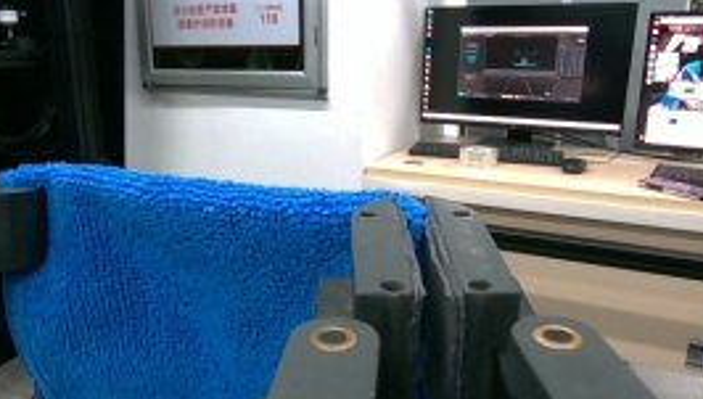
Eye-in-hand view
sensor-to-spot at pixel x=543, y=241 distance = 1.053 metres.
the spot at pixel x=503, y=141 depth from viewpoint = 1.836 metres.
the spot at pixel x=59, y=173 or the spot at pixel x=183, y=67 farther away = The spot at pixel x=183, y=67.
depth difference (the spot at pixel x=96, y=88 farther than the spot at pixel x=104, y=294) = 1.391 metres.
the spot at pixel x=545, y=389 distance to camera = 0.060 metres.
